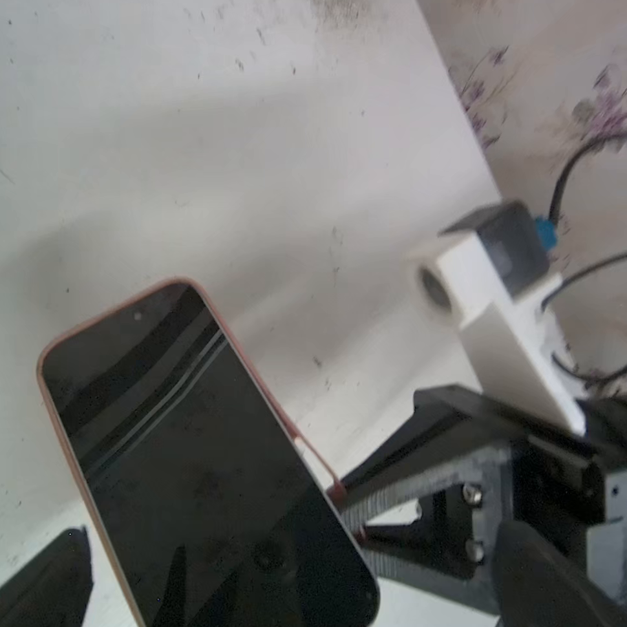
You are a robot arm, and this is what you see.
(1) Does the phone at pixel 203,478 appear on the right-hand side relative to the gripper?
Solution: nope
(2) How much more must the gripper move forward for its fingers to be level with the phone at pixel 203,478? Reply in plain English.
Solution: The fingertips would draw even with the phone at pixel 203,478 after a forward move of 5.4 cm.
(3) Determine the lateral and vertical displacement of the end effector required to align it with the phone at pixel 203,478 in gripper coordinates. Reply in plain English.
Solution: To line the gripper up with the phone at pixel 203,478 in its own frame, it should move 3.3 cm to the left and 3.6 cm down.
